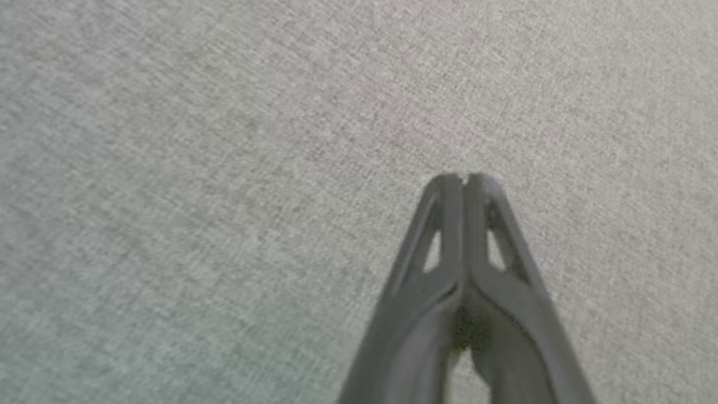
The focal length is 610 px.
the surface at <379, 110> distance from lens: 16 centimeters
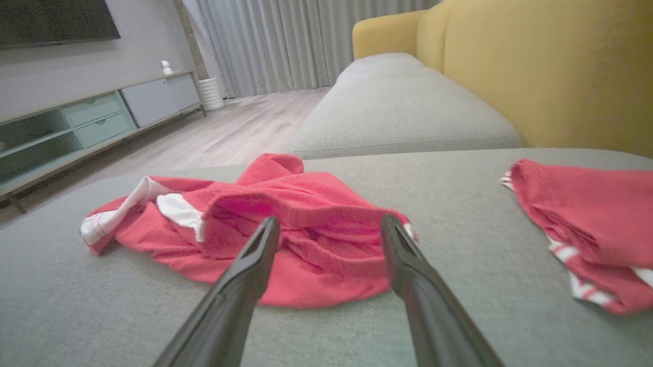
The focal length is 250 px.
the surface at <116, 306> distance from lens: 21 centimeters
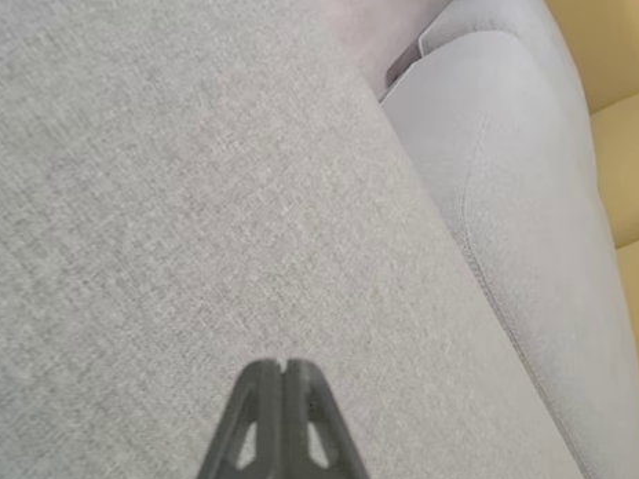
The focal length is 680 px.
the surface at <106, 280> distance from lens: 16 centimeters
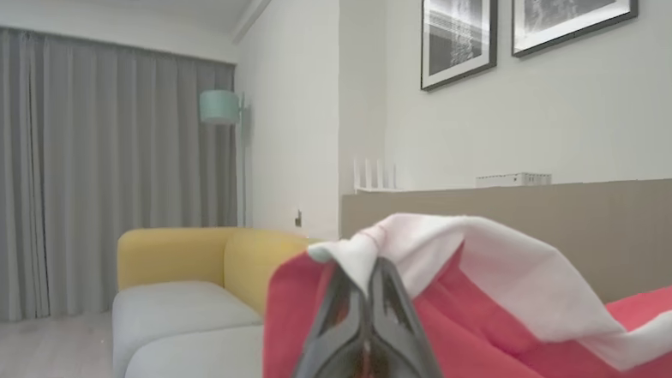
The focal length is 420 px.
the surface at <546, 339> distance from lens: 14 centimeters
